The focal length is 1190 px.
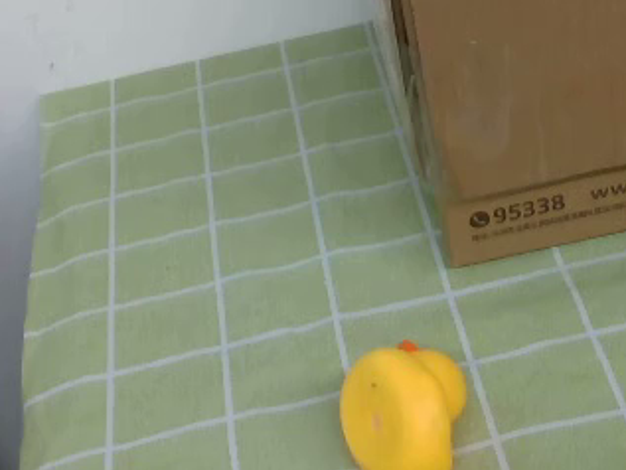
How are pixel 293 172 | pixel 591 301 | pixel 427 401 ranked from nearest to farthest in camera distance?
1. pixel 427 401
2. pixel 591 301
3. pixel 293 172

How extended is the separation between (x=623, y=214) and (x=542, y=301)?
0.051 meters

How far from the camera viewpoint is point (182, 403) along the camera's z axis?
47.3cm

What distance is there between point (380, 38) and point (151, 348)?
0.198 m

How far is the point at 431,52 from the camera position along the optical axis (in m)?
0.423

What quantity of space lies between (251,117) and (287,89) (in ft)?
0.089

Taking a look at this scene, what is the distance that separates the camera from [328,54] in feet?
2.131

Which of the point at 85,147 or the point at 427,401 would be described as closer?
the point at 427,401

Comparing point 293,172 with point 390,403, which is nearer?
point 390,403

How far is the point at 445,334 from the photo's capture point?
472 millimetres

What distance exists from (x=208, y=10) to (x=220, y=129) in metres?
0.076

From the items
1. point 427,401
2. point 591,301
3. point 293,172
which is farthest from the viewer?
point 293,172

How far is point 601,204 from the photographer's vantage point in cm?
48.0

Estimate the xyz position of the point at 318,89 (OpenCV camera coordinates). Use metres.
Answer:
(0.003, -0.076, 0.625)

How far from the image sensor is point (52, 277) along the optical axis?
1.806 ft

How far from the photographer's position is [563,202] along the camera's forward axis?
0.477 meters

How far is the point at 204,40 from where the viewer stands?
66.1 cm

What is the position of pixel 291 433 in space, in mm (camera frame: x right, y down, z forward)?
(-8, 75, 450)

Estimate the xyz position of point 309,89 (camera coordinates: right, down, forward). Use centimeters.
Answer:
(-0.2, -7.6, 62.7)

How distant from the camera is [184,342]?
0.500 meters

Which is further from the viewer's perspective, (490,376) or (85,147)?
(85,147)

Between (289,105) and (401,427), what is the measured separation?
257 millimetres

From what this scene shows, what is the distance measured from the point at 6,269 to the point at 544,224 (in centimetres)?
39.2
